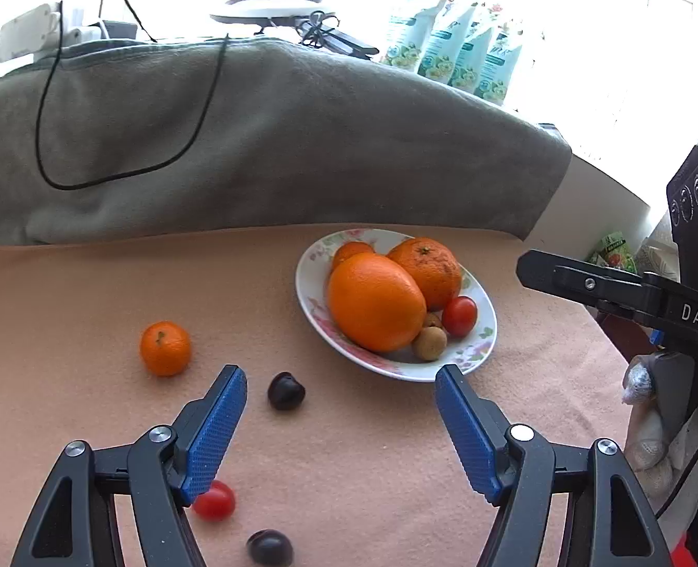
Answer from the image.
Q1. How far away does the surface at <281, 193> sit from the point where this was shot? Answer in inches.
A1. 11.2 inches.

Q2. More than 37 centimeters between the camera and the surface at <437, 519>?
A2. No.

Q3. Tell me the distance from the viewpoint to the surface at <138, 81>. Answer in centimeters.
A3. 17.1 centimeters.

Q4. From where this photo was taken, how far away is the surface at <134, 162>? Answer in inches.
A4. 8.4 inches.

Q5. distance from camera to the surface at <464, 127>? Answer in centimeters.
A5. 30.7 centimeters.

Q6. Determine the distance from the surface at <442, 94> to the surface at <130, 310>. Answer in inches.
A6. 13.9 inches.

